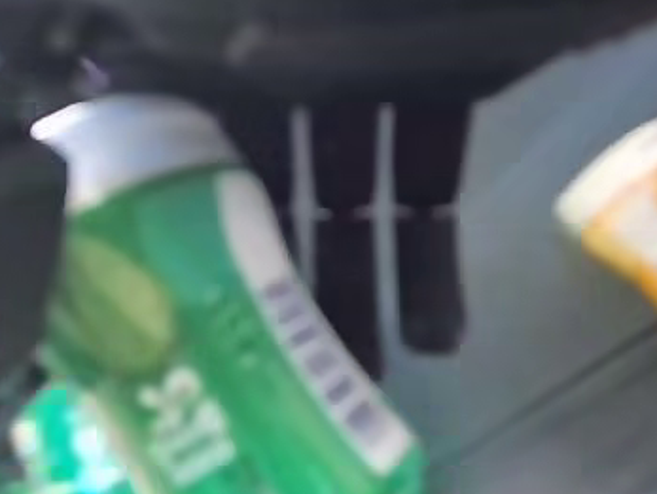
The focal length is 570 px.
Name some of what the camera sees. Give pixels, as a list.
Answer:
- pale lid (616,173)
- white cap (141,146)

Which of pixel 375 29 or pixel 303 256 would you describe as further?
pixel 303 256

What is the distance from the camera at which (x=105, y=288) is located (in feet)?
0.244

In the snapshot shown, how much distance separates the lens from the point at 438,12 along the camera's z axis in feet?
0.211

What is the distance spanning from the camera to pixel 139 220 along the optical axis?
74mm

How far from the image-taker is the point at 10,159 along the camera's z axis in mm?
53

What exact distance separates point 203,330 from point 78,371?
0.061 feet

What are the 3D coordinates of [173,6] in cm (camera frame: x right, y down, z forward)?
(-1.7, -2.6, 6.0)

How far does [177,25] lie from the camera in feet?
0.210

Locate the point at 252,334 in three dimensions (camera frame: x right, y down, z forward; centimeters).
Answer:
(-1.0, 1.1, 7.4)

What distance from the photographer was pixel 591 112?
12.40 inches

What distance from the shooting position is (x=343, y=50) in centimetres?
7.1

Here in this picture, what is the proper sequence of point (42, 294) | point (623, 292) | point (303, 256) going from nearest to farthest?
point (42, 294) < point (303, 256) < point (623, 292)

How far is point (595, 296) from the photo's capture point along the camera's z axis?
32.6 centimetres

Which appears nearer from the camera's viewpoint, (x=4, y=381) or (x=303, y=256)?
(x=4, y=381)

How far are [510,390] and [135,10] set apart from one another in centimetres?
35.7

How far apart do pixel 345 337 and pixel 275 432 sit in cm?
4.2
